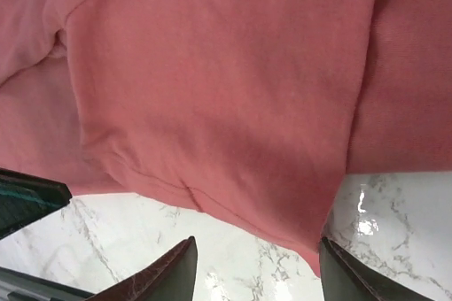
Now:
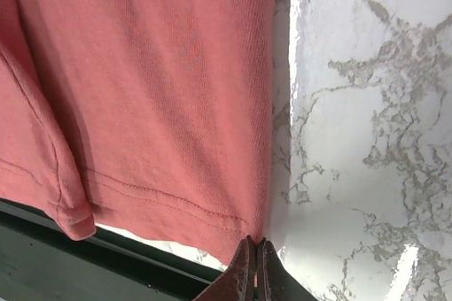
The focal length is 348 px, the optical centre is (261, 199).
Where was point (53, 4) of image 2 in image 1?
[135, 188]
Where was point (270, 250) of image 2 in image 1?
on the gripper
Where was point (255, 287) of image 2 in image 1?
on the gripper
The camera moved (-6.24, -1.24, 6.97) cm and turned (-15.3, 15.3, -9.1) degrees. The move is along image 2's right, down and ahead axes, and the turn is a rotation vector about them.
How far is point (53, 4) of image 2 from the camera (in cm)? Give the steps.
Match in image 1: (135, 188)
Lens distortion: small
With the camera's turn undone = (135, 188) rotated by (15.3, -15.3, 9.1) degrees = (16, 49)
Parallax in y = 49 - 4 = 45 px
Pixels from centre = 49 - 199 = -150 px
Depth = (focal length · move down - pixels from centre · move ahead) / parallax = (348 · (-1.24) - (-150) · 6.97) / 45 = (-431.52 - (-1045.5)) / 45 = 613.98 / 45 = 13.6 cm
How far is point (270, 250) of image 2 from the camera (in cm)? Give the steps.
Match in image 1: it moves with the camera, so can't triangulate
Estimated depth ≈ 12.8 cm
